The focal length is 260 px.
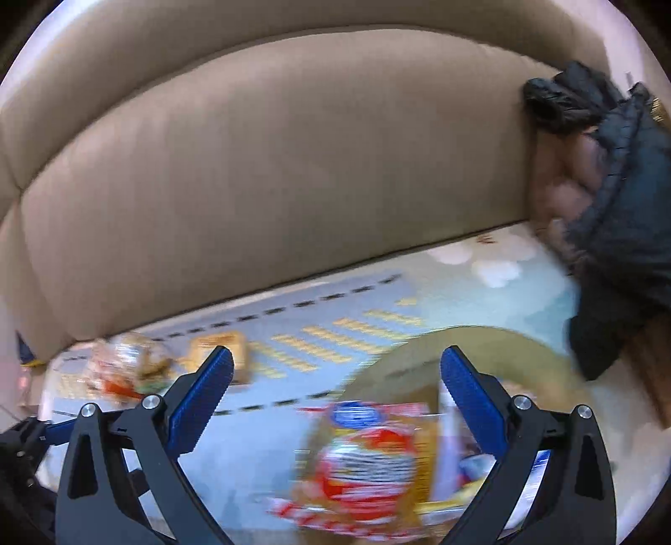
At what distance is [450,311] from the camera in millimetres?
327

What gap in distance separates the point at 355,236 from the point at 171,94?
0.313 meters

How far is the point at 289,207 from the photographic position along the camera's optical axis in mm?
312

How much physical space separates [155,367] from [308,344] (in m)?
0.209

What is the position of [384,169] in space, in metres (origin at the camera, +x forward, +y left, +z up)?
(0.311, -0.062, 0.135)

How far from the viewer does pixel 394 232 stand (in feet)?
1.228

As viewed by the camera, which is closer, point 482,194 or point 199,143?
point 199,143

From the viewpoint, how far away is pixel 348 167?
29.9 cm

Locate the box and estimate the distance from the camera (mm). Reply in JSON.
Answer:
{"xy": [238, 360], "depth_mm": 268}

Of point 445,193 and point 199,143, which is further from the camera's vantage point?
point 445,193

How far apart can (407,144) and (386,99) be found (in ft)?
0.215

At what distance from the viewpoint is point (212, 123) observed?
23.0 cm

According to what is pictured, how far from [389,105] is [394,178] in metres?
0.099

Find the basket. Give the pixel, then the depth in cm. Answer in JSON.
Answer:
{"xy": [474, 340], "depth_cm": 22.6}

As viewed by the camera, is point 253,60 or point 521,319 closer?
point 253,60

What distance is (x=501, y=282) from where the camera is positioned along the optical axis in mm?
353

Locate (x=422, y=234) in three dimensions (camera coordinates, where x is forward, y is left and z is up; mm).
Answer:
(389, -134, 62)

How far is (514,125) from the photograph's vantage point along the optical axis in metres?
0.301

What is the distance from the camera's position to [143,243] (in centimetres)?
27.9
